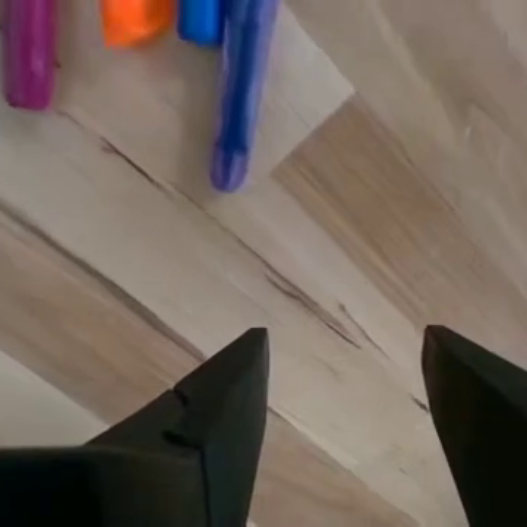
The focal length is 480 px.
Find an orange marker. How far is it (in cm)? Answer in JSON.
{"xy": [132, 30], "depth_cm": 11.2}
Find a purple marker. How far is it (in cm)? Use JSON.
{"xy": [31, 66], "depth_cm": 11.2}
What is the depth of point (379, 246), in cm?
14.7
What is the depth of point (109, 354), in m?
0.157
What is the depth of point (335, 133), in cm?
13.3
